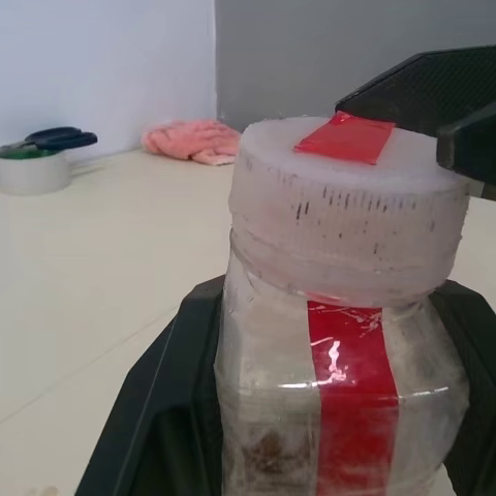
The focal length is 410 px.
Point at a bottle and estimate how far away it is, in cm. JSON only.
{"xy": [343, 386], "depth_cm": 5.7}
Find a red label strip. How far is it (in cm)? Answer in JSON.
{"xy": [350, 359], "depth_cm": 5.9}
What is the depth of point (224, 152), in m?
0.69
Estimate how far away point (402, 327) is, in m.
0.07
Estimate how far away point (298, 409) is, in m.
0.06
